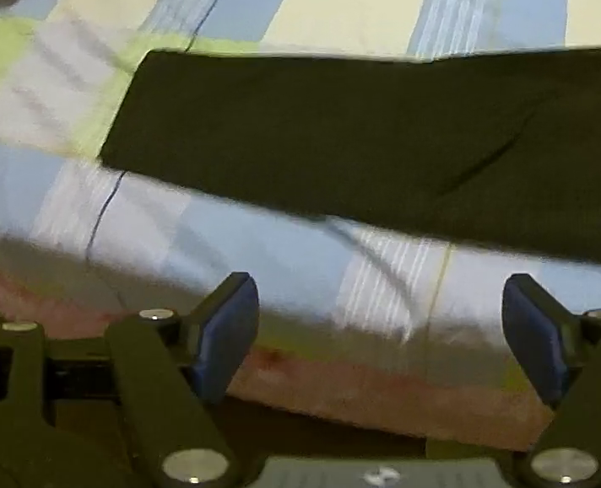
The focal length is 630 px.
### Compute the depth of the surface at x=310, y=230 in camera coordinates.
50.3 centimeters.

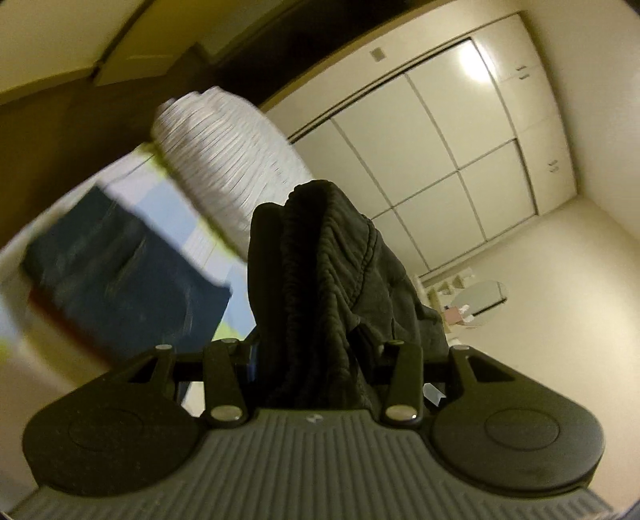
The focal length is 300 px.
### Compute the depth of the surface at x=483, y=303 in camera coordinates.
226.1 centimeters.

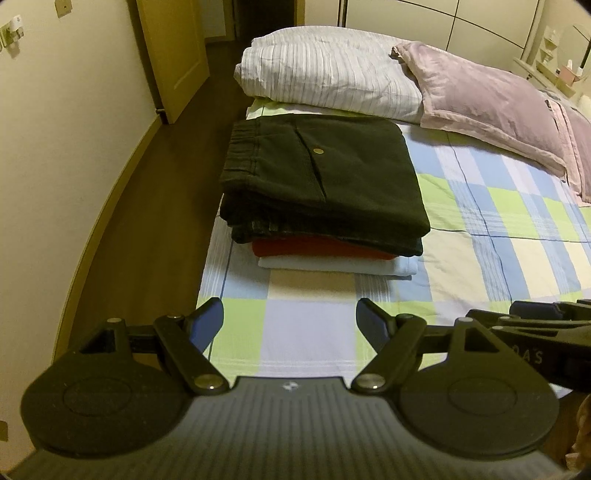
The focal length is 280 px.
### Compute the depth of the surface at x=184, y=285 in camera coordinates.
104.6 centimeters.

